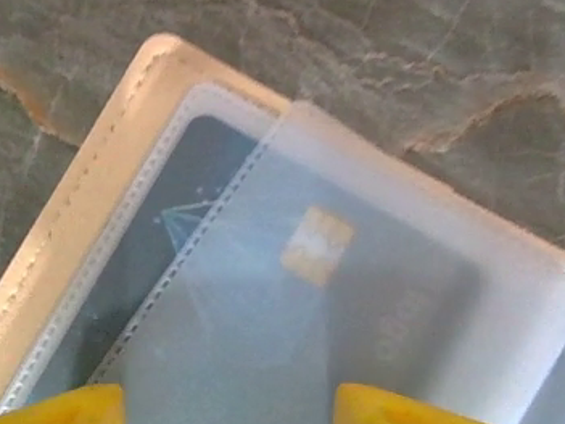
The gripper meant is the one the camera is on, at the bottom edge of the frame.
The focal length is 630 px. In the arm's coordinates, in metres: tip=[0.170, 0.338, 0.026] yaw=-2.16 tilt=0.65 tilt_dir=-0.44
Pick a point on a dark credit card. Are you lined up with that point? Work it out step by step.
Dark credit card: pixel (350, 281)
Where the gripper would land, going straight down: (233, 411)
Gap right in the image ≈ 0.019 m
Gap up in the image ≈ 0.020 m
Image right, in the arm's axes = (cos(yaw), sin(yaw)) = (cos(-2.16), sin(-2.16)) = (-0.556, -0.831)
Image up, in the arm's axes = (-sin(yaw), cos(yaw)) = (0.831, -0.556)
Move = gap right · image right + gap up · image up = 0.019 · (-0.556, -0.831) + 0.020 · (0.831, -0.556) = (0.006, -0.027) m
Goal = tip + move = (0.170, 0.338) + (0.006, -0.027) = (0.176, 0.311) m
Distance to move = √(0.006² + (-0.027)²) = 0.028 m
Lined up (within 0.02 m)? 0.028 ≥ 0.02, so no
